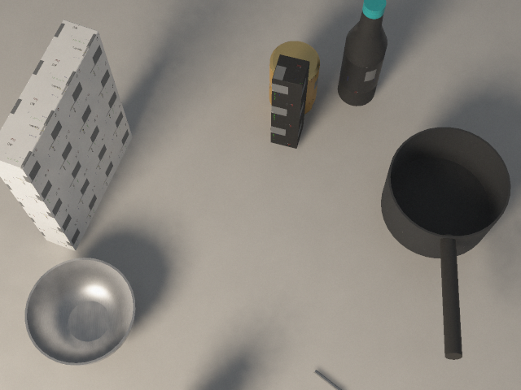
the pot at pixel (444,201) observed depth: 1.217 m.
depth reading for the bowl at pixel (80,311): 1.152 m.
viewer distance to the point at (123,58): 1.319 m.
viewer distance to the bottle at pixel (363,55): 1.154 m.
measured depth of the box at pixel (65,136): 1.010 m.
